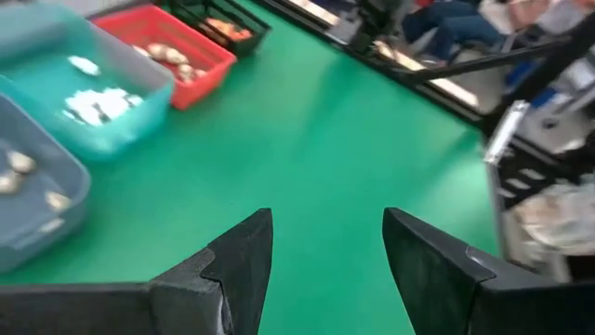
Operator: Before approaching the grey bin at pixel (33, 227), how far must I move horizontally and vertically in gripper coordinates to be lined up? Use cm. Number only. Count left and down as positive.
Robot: (20.7, 5.9)
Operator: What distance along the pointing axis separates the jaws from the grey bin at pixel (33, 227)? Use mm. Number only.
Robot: 95
